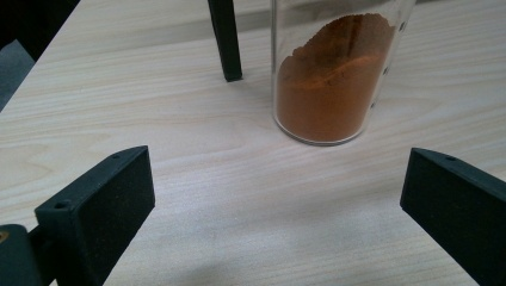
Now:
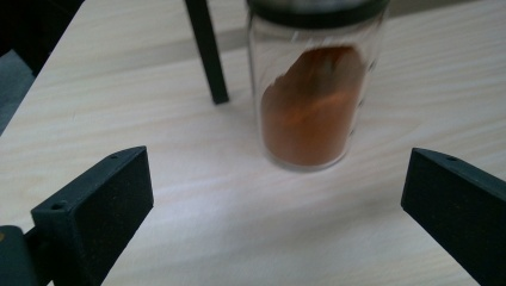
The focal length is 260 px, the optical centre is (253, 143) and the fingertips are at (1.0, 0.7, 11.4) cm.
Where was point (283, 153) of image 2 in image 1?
[298, 126]
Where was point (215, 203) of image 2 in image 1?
[227, 174]
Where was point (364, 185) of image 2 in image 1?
[383, 160]
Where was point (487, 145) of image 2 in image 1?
out of view
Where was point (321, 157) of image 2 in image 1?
[339, 132]
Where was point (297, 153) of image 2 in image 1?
[314, 126]
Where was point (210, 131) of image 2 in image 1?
[222, 106]
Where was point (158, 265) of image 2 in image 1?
[165, 234]
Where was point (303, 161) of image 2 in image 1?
[319, 135]
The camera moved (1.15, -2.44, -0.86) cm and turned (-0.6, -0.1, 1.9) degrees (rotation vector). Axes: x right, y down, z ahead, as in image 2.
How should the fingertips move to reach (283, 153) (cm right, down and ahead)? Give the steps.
In image 1: (298, 126)
Lens distortion: small
Without the rotation = (298, 126) rotated by (0.6, 0.1, -1.9) degrees = (298, 122)
Shift in y = 122 − 153 = -31 px
Pixels from centre = 122 − 143 = -21 px
Depth = (focal length × move down − pixels from centre × move ahead) / shift = (260 × (-2.44) − (-21) × (-0.86)) / (-31) = (-634.4 − 18.06) / (-31) = -652.46 / (-31) = 21.0 cm
Right of the camera = (x − centre x) × depth / focal length = (283 − 253) × 21.0 / 260 = 2.4 cm
Down from the camera = (y − centre y) × depth / focal length = (153 − 143) × 21.0 / 260 = 0.8 cm
From the fingertips = (right, down, depth) − fingertips = (2.4, 0.8, 21.0) − (1.0, 0.7, 11.4) = (1.4, 0.1, 9.6) cm
Would the fingertips close on that exact spot? no
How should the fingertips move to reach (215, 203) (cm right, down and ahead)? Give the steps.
In image 1: (227, 174)
Lens distortion: small
Without the rotation = (227, 174) rotated by (0.6, 0.1, -1.9) degrees = (228, 172)
Shift in y = 172 − 203 = -31 px
Pixels from centre = 172 − 143 = 29 px
Depth = (focal length × move down − pixels from centre × move ahead) / shift = (260 × (-2.44) − 29 × (-0.86)) / (-31) = (-634.4 − (-24.94)) / (-31) = -609.46 / (-31) = 19.7 cm
Right of the camera = (x − centre x) × depth / focal length = (215 − 253) × 19.7 / 260 = -2.9 cm
Down from the camera = (y − centre y) × depth / focal length = (203 − 143) × 19.7 / 260 = 4.5 cm
From the fingertips = (right, down, depth) − fingertips = (-2.9, 4.5, 19.7) − (1.0, 0.7, 11.4) = (-3.9, 3.8, 8.3) cm
Would the fingertips close on that exact spot? no
